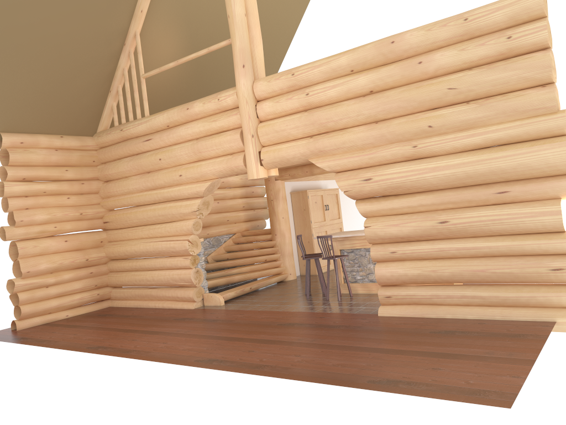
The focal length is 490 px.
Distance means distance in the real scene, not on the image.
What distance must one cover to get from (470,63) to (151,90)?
8731 mm

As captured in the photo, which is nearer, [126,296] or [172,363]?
[172,363]

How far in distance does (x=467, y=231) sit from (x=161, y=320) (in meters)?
6.17

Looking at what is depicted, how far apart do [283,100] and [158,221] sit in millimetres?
4423

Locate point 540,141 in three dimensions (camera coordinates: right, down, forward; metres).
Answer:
(3.50, -0.97, 6.66)

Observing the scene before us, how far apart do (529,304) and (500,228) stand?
1110 mm

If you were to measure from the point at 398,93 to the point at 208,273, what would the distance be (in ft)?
22.8

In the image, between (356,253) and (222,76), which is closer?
(356,253)

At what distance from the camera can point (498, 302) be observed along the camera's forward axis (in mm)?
7073

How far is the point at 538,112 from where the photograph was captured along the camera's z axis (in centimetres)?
665

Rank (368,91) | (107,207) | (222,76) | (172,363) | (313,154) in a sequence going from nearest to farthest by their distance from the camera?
(172,363) → (368,91) → (313,154) → (107,207) → (222,76)

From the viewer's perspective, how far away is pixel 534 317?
674 centimetres

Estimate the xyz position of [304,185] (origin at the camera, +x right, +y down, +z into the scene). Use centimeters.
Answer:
(64, -83, 1482)

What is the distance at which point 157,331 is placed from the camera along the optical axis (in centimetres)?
895

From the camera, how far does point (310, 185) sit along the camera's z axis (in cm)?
1509

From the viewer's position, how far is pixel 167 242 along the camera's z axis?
11129mm

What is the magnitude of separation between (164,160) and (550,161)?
7.73 meters

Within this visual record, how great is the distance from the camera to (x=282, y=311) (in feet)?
30.8

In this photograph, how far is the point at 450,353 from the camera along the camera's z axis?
5.81 m

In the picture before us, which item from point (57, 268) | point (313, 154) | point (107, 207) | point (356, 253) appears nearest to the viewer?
point (313, 154)

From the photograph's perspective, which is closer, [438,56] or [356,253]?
[438,56]

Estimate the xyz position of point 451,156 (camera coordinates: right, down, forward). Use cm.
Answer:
(253, -83, 736)

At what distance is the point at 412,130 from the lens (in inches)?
301
